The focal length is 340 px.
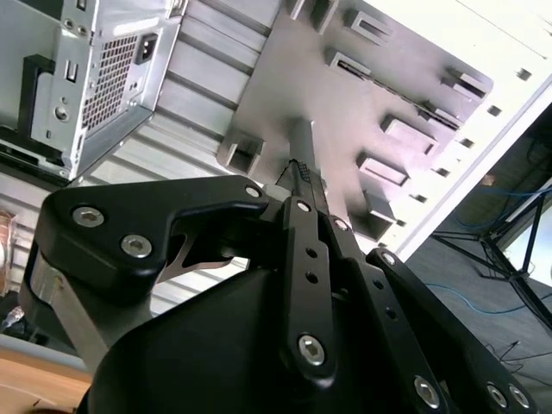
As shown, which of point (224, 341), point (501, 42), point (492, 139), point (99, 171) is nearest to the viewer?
point (224, 341)

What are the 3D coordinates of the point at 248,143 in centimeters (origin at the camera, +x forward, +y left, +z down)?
(36.2, 2.8, -6.4)

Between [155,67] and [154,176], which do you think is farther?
[154,176]

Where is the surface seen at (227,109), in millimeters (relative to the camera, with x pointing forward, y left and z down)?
(359, 50, -100)

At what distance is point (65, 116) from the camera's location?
0.640 feet

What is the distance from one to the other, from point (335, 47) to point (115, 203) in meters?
0.292

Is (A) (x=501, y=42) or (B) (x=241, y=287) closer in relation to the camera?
(B) (x=241, y=287)

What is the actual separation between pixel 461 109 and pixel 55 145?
35.4 centimetres

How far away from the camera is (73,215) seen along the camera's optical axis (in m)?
0.075

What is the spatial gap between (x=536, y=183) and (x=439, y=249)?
439 mm

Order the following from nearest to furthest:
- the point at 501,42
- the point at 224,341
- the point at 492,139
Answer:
the point at 224,341 < the point at 501,42 < the point at 492,139

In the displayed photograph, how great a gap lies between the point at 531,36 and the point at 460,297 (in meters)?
1.600

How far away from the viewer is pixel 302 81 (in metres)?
0.336

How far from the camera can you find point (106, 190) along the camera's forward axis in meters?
0.086

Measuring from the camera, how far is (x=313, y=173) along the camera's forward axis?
16.7 centimetres

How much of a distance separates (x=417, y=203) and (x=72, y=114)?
0.362 m

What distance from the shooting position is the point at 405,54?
1.043 feet

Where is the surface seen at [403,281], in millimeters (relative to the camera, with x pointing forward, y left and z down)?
(113, -42, 26)

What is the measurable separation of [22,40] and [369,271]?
21.7 centimetres

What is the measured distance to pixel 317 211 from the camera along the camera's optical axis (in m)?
0.132

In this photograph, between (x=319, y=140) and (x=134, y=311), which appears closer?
(x=134, y=311)

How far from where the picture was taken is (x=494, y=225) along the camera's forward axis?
1.301 meters

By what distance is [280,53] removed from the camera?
323mm
